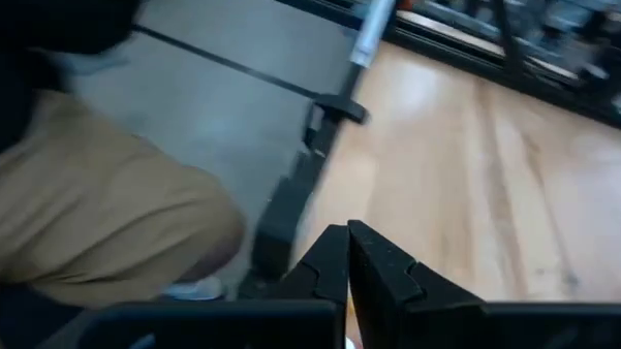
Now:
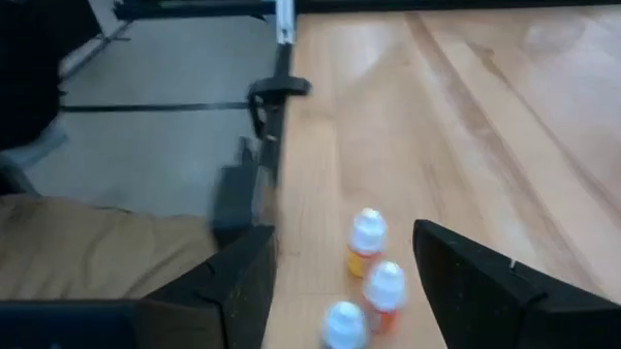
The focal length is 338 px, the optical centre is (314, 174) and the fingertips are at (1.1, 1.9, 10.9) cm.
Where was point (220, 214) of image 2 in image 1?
[267, 223]
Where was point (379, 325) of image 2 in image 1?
out of view
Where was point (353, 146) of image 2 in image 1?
[385, 191]
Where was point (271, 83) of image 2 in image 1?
[335, 100]
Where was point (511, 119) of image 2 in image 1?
[532, 222]
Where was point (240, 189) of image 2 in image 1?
[288, 207]
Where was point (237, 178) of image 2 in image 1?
[289, 193]
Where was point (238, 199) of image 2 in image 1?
[284, 216]
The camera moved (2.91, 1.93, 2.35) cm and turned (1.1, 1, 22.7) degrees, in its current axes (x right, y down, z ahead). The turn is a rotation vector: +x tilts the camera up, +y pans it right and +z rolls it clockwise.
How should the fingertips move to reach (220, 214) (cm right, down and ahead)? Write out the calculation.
Same point in image 1: (267, 223)
Lens distortion: small
Without the rotation = (267, 223) rotated by (-1.1, -1, -22.7) degrees = (285, 245)
Shift in x = 285 - 220 = 65 px
Pixels from centre = 285 - 314 = -29 px
Depth = (focal length × move right - pixels from centre × move ahead) / shift = (338 × 2.91 - (-29) × 2.35) / 65 = (983.58 - (-68.15)) / 65 = 1051.73 / 65 = 16.2 cm
Right of the camera = (x - centre x) × depth / focal length = (220 - 314) × 16.2 / 338 = -4.5 cm
Down from the camera = (y - centre y) × depth / focal length = (214 - 174) × 16.2 / 338 = 1.9 cm
From the fingertips = (right, down, depth) - fingertips = (-4.5, 1.9, 16.2) - (1.1, 1.9, 10.9) = (-5.6, 0.0, 5.3) cm
Between the fingers? no
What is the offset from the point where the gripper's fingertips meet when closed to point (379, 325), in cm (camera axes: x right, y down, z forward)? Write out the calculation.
Same point in image 1: out of view, so can't triangulate
Depth by eye ≈ 16.6 cm
Right of the camera = (x - centre x) × depth / focal length = (379 - 314) × 16.6 / 338 = 3.2 cm
Down from the camera = (y - centre y) × depth / focal length = (325 - 174) × 16.6 / 338 = 7.4 cm
From the fingertips = (right, down, depth) - fingertips = (3.2, 7.4, 16.6) - (1.1, 1.9, 10.9) = (2.1, 5.5, 5.7) cm
Between the fingers? no
